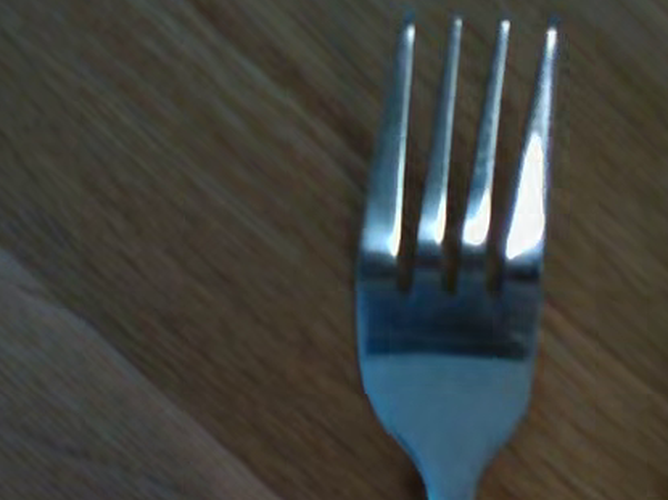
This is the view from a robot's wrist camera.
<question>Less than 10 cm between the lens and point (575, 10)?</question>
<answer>No.</answer>
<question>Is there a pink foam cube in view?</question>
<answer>No.</answer>
